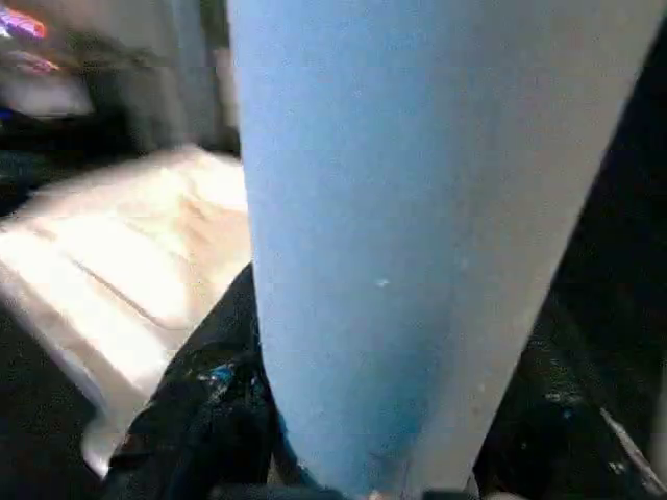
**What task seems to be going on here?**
Possibly handling a large, smooth object

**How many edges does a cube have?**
A cube has 12 edges.

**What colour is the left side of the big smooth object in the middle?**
Its left side looks light blue.

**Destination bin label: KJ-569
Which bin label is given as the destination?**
The destination bin label is KJ-569.

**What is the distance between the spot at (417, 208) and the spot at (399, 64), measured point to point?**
About 1.5 cm apart.

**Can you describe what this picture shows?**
A large, smooth, pale object fills the middle of a blurry close-up, with dark shapes around its lower end and a brightly lit cream-coloured surface on the left.

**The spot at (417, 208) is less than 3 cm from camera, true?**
Nope.

